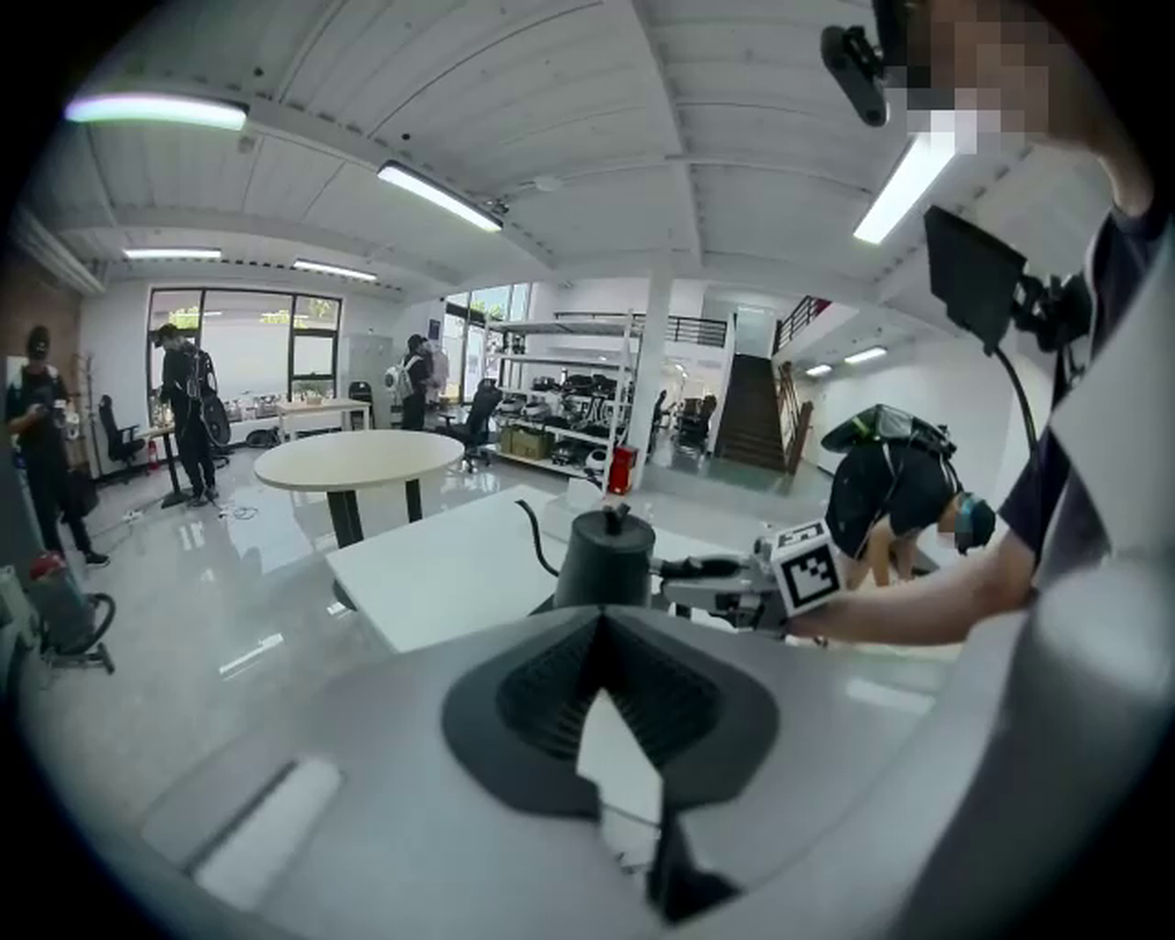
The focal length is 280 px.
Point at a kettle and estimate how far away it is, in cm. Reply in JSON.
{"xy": [606, 560], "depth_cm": 28.6}
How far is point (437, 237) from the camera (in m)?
2.502
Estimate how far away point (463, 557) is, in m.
0.496
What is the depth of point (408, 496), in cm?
128.3
